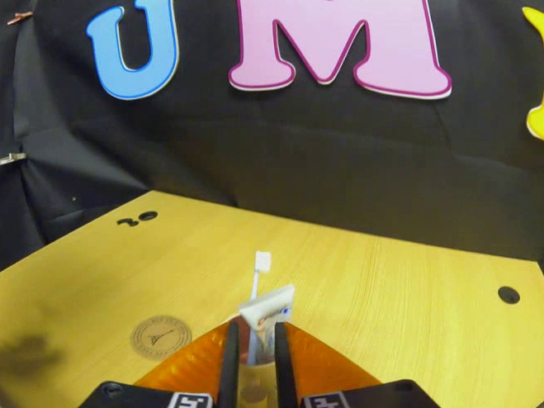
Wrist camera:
[request] What's the camera's distance to the coaster at (159, 336)?
[reply] The distance between the camera and the coaster at (159, 336) comes out to 29.9 cm.
[request] What's the depth of the surface at (269, 136) in this frame?
[reply] The surface at (269, 136) sits 48.2 cm from the camera.
[request] What's the camera depth reading for the surface at (272, 161)?
[reply] From the lens, the surface at (272, 161) is about 51.4 cm away.
[request] Along the viewing direction, how far away is the surface at (367, 332)?
[reply] Seen from the camera, the surface at (367, 332) lies at a depth of 29.4 cm.
[request] distance from camera to the surface at (53, 140)?
[reply] In camera coordinates, the surface at (53, 140) has a depth of 65.0 cm.
[request] Is the surface at (380, 48) nearer the camera than the surface at (397, 272), or is it the reverse?
[reply] In the comparison between the surface at (380, 48) and the surface at (397, 272), the closer to the camera is the surface at (380, 48).
